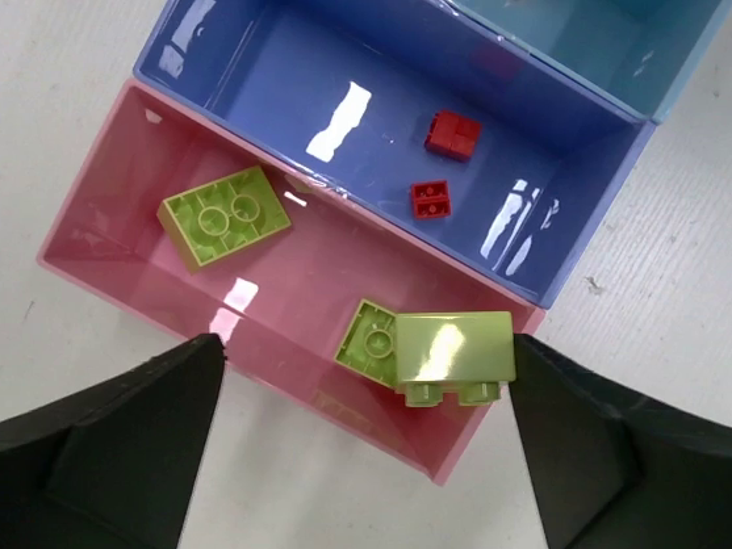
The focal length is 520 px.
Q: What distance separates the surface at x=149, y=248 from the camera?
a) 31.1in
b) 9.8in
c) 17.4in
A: b
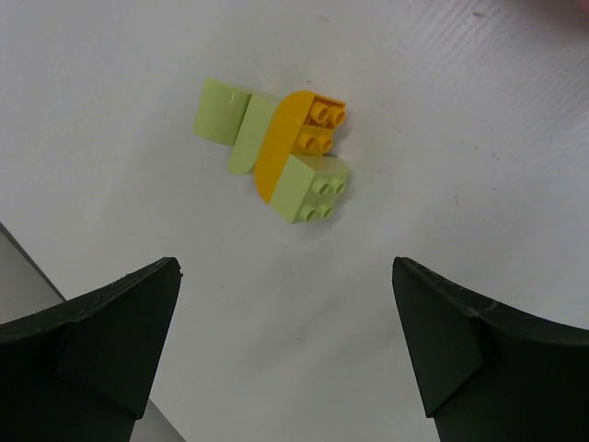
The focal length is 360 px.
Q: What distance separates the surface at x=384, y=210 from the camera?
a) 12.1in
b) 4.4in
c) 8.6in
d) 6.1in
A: c
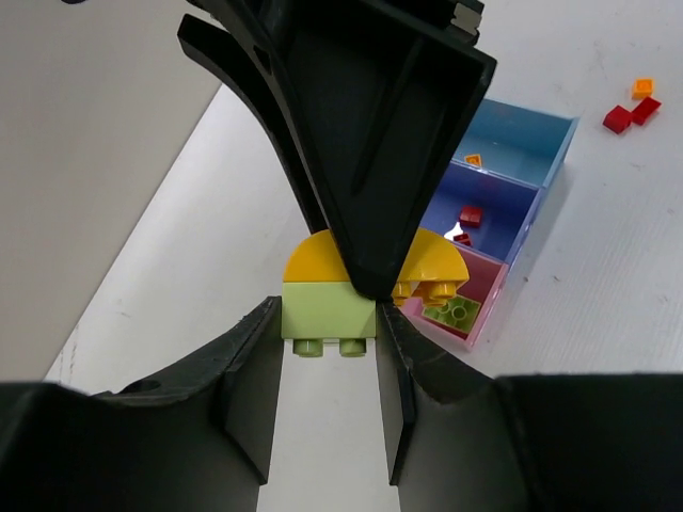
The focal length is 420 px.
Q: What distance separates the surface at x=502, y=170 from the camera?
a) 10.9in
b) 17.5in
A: b
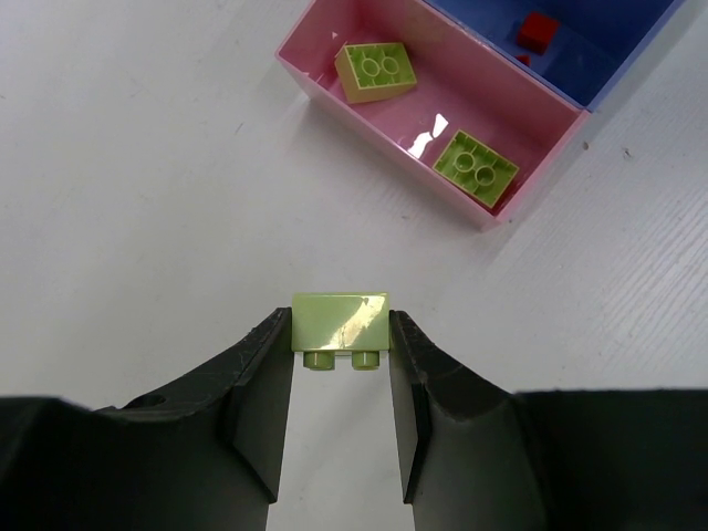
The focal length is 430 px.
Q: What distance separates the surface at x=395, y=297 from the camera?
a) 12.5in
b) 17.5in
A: a
